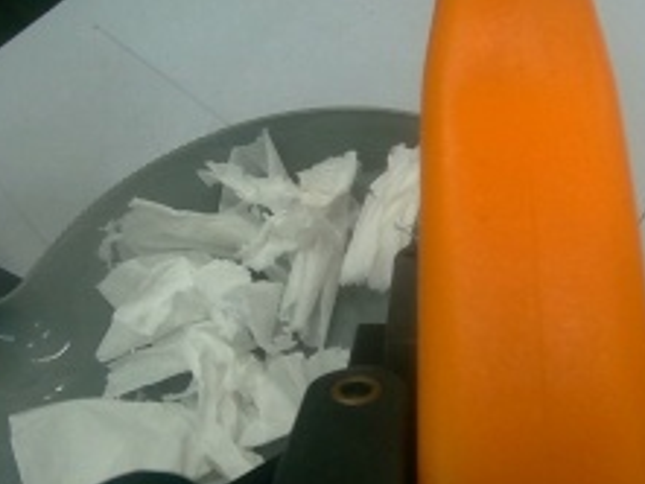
Camera-to-point (x=118, y=77) range in mm? No need to be exact. Don't use digits.
three hundred forty-eight millimetres

What is the distance between point (x=585, y=260) and point (x=304, y=88), measured point to point in mm? No need to be exact. Don't use digits.
two hundred thirty millimetres

From where this photo was taken, how far away is point (x=304, y=88) in mm? No need to be exact. Don't use digits.
two hundred eighty-five millimetres

For this image, is point (x=360, y=4) less than 500 millimetres away from the camera? True or false?
true

how far away is point (x=267, y=36) from the camera in this shot
(in mm) No need to be exact. Don't use digits.
three hundred sixteen millimetres

Point (x=617, y=476) — depth in mm? No need to be exact. Don't use digits.
sixty millimetres

Of point (x=585, y=260) and point (x=366, y=91), which has the smaller depth?
point (x=585, y=260)

